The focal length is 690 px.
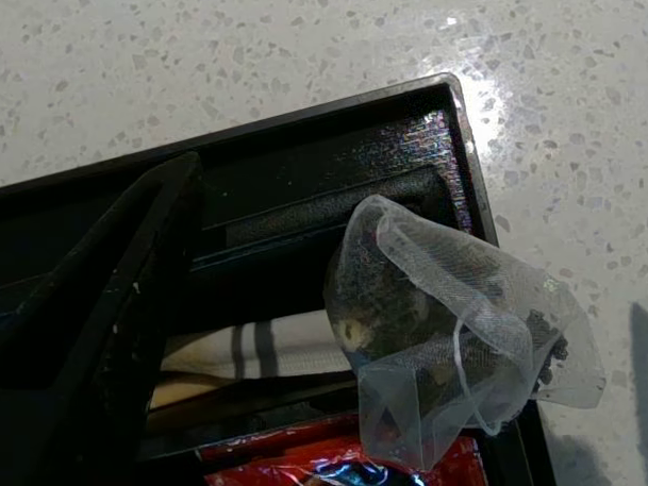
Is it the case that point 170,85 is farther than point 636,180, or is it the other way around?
point 170,85

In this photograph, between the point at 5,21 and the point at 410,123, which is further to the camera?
the point at 5,21

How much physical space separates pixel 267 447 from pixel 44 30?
178 mm

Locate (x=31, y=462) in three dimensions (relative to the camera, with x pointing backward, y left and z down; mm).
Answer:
(-73, 29, 22)

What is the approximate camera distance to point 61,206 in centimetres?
23.9

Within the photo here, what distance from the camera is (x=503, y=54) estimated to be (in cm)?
22.3

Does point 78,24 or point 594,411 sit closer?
point 594,411

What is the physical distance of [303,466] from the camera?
16.2 cm

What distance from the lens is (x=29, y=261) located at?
23.7 centimetres

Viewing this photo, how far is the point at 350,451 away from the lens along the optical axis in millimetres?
157

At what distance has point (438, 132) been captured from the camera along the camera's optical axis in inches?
8.47

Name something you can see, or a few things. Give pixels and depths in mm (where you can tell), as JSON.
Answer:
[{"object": "tea bag", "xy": [459, 334]}, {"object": "black organizer box", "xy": [319, 141], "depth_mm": 222}]

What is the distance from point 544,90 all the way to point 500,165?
0.029 m

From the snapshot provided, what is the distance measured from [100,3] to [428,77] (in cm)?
12.5

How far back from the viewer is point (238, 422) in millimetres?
165

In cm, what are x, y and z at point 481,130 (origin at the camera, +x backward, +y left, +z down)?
(-22.4, -5.3, -3.7)

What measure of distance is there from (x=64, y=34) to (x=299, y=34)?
3.37 inches

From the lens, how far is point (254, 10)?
24.2 cm
